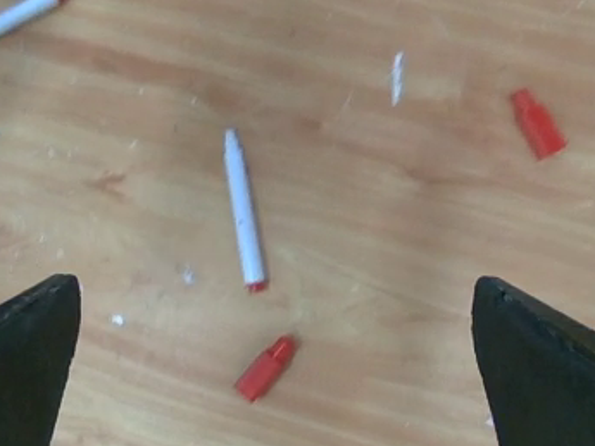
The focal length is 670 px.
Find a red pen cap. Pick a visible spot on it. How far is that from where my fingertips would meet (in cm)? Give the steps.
Where the fingertips would meet: at (250, 291), depth ≈ 14.9 cm
Red pen cap: at (271, 362), depth ≈ 31.8 cm
Ahead = object depth - fingertip depth = 31.8 - 14.9 = 16.9 cm
Right of the fingertips ≈ 0.3 cm
Down from the fingertips ≈ 5.6 cm
Straight-line distance = √(ahead² + right² + down²) = √(16.9² + 0.3² + 5.6²) = 17.8 cm
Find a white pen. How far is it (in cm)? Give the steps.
Location: (233, 150)
Edges: (229, 129), (256, 291)
Apparent size = √((256 - 229)² + (291 - 129)²) = 164 px
Actual size ≈ 8.2 cm
Distance = focal length · actual size / apparent size = 670 · 8.2 / 164 = 33.5 cm
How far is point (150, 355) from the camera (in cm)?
33.8
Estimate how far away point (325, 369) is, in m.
0.325
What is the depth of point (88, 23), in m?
0.363
